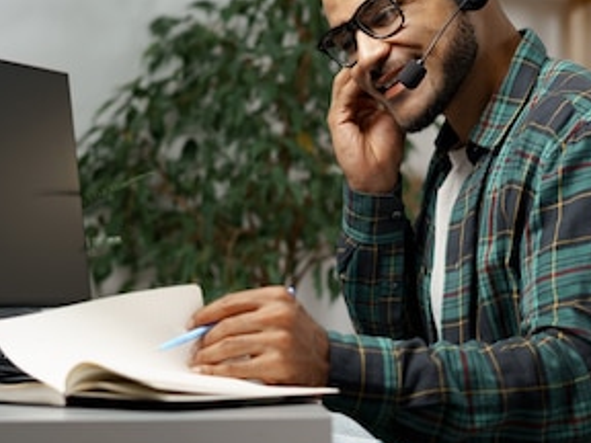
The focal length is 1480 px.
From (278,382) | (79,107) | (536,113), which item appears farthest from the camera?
(79,107)

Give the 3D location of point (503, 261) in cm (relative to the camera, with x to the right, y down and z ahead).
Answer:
(22, 4, 158)

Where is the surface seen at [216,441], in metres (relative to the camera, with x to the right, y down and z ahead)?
(-0.05, 0.15, 0.99)

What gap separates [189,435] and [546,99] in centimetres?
75

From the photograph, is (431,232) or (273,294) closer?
(273,294)

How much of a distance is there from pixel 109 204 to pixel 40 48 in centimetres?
40

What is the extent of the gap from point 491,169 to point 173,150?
1.79 m

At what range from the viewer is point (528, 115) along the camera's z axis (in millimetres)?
1599

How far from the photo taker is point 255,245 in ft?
10.3

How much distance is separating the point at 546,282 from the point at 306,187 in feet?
5.73

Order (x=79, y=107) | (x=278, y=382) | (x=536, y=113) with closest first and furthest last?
(x=278, y=382)
(x=536, y=113)
(x=79, y=107)

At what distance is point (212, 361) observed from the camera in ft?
3.79

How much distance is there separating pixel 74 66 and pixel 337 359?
221cm

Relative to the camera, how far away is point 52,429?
99cm

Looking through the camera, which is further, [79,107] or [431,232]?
[79,107]

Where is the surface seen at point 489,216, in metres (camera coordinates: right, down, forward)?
(0.21, -0.01, 1.60)

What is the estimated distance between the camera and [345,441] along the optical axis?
1.75 metres

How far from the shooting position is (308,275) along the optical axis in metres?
3.53

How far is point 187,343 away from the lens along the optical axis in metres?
1.18

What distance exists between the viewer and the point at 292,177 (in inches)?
132

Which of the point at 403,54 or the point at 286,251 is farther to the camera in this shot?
the point at 286,251

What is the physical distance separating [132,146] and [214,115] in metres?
0.20

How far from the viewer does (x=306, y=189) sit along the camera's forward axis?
10.2 ft
